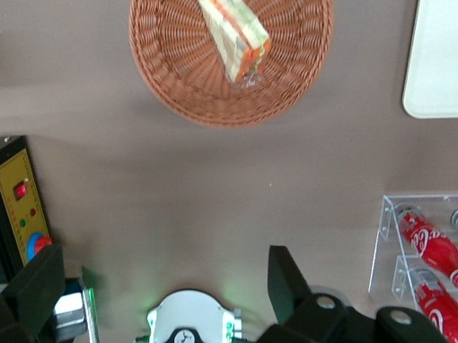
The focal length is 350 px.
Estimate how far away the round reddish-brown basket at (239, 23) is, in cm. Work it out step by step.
Real size: about 29.1 cm
Endpoints: (129, 23), (332, 23)
Size in the image = 332 - 129 = 203 px
Depth = focal length * real size / size in the image = 350 * 29.1 / 203 = 50.2 cm
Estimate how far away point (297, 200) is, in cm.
65.0
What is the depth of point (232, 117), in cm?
55.5
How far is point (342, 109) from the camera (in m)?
0.585
